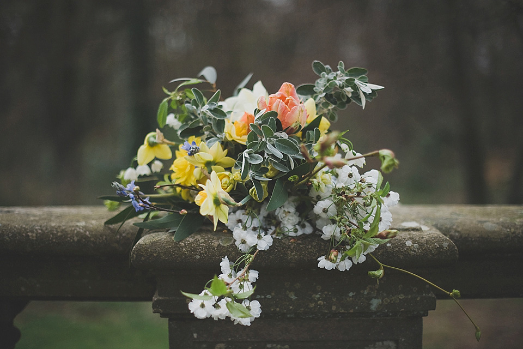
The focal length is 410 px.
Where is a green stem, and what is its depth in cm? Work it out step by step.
Position in the image: (435, 286)
Edge pixels: (369, 253), (480, 332)
Apparent size = √((480 - 369)² + (332 - 253)²) = 136 px
Physical size ≈ 16.1 cm
Depth = focal length × physical size / apparent size = 410 × 16.1 / 136 = 48.5 cm
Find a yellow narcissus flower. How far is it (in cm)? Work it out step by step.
Position in the image: (213, 200)
Edge pixels: (211, 172), (216, 229)
Apparent size = √((216 - 211)² + (229 - 172)²) = 57 px
Physical size ≈ 6.5 cm
Depth = focal length × physical size / apparent size = 410 × 6.5 / 57 = 46.8 cm
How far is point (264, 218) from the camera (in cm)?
55.6
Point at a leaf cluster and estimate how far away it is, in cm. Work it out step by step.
Position in the image: (338, 89)
Edge pixels: (297, 92), (382, 86)
Apparent size = √((382 - 297)² + (92 - 86)²) = 85 px
Physical size ≈ 12.2 cm
Depth = focal length × physical size / apparent size = 410 × 12.2 / 85 = 58.8 cm
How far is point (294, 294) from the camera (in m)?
0.55
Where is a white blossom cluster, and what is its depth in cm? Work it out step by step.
Position in the image: (347, 210)
Edge pixels: (340, 270), (354, 152)
Apparent size = √((354 - 340)² + (270 - 152)²) = 119 px
Physical size ≈ 14.5 cm
Depth = focal length × physical size / apparent size = 410 × 14.5 / 119 = 50.0 cm
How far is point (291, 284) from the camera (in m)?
0.55
